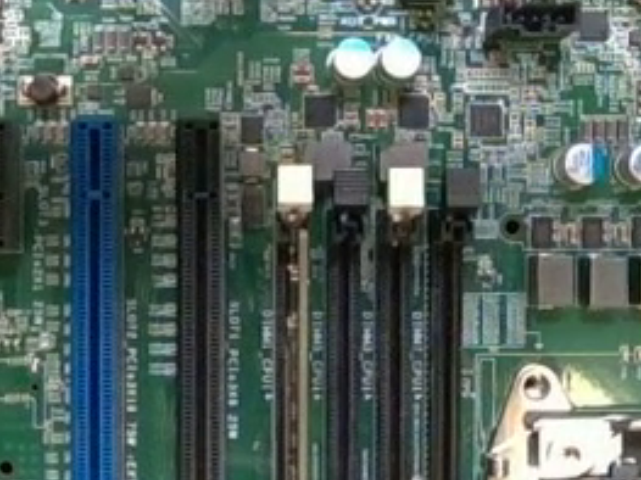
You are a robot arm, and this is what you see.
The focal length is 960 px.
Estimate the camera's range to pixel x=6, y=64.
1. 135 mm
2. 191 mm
2.

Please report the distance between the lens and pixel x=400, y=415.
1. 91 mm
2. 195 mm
2.

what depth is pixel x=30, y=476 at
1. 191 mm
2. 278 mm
1.

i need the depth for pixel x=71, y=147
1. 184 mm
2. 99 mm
1.

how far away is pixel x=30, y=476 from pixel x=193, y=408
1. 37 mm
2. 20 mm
1.

